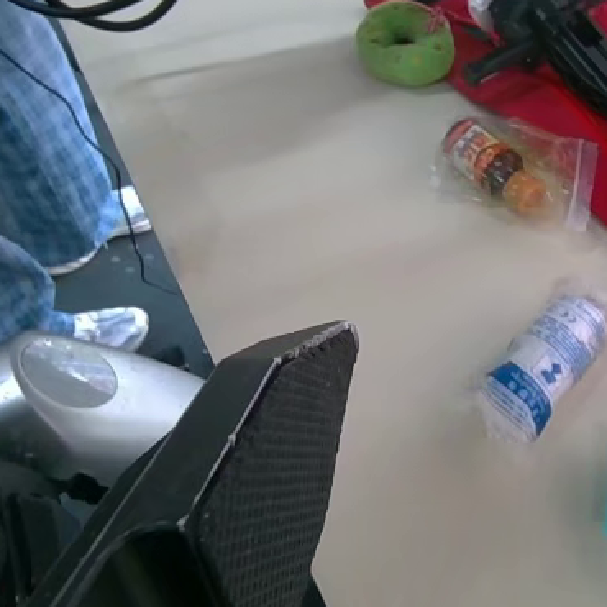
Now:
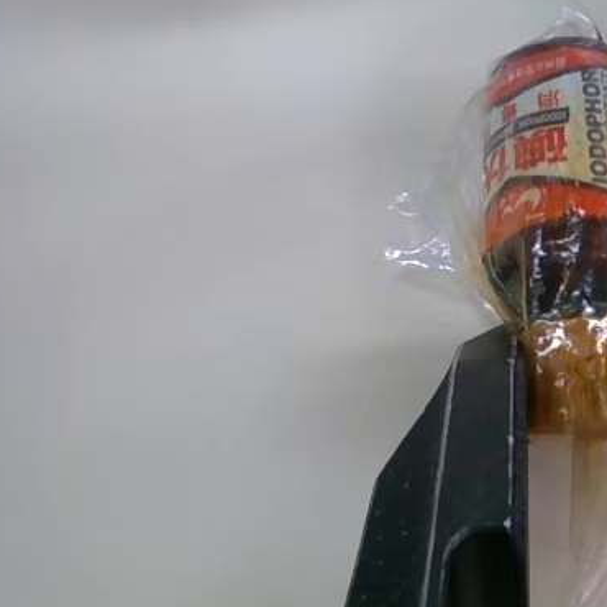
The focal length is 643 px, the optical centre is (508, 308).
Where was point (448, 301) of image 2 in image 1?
[460, 220]
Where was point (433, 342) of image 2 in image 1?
[461, 231]
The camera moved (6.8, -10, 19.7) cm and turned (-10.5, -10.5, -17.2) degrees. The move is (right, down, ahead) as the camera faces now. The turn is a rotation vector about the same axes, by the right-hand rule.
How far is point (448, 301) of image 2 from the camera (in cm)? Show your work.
Match in image 1: (460, 220)
Lens distortion: small
With the camera's turn undone = (460, 220) rotated by (10.5, 10.5, 17.2) degrees = (625, 103)
Parallax in y = 103 - 301 = -198 px
Pixels from centre = 103 - 308 = -205 px
Depth = (focal length * move down - pixels from centre * move ahead) / parallax = (643 * (-10) - (-205) * 19.7) / (-198) = (-6430 - (-4038.5)) / (-198) = -2391.5 / (-198) = 12.1 cm
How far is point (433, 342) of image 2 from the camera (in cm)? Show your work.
Match in image 1: (461, 231)
Lens distortion: small
With the camera's turn undone = (461, 231) rotated by (10.5, 10.5, 17.2) degrees = (623, 115)
Parallax in y = 115 - 342 = -227 px
Pixels from centre = 115 - 308 = -193 px
Depth = (focal length * move down - pixels from centre * move ahead) / parallax = (643 * (-10) - (-193) * 19.7) / (-227) = (-6430 - (-3802.1)) / (-227) = -2627.9 / (-227) = 11.6 cm
